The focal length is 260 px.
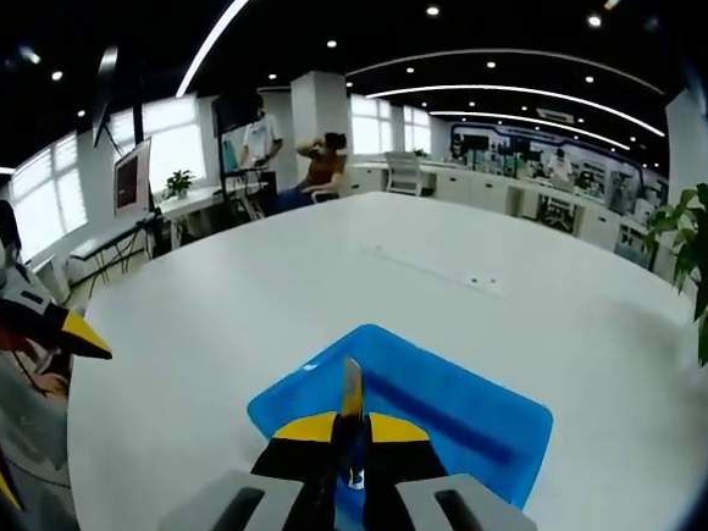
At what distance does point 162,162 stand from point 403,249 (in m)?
3.98

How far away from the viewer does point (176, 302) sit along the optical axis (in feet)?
1.14

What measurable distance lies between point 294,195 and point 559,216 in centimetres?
380.0

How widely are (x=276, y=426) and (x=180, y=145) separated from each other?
4.21 meters

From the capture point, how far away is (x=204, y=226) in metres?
2.18

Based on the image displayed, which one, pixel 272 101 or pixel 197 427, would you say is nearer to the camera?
pixel 197 427

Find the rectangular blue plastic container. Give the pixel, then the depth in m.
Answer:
[475, 422], 0.148 m

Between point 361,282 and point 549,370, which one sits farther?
point 361,282

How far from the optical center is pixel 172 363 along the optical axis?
0.23 meters

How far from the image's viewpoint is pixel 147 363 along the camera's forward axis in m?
0.22

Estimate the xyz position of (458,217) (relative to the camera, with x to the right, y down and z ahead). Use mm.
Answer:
(305, -143, 705)

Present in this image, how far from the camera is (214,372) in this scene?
0.726 feet

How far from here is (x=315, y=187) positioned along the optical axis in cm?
195.4

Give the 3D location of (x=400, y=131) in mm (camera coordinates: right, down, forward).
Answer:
(977, -2815, 4804)

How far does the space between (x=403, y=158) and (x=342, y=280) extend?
8.036ft

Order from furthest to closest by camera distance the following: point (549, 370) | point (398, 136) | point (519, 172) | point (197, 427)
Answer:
point (398, 136)
point (519, 172)
point (549, 370)
point (197, 427)

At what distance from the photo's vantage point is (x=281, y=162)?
13.097ft

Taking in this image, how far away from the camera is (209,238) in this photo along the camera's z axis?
0.65m
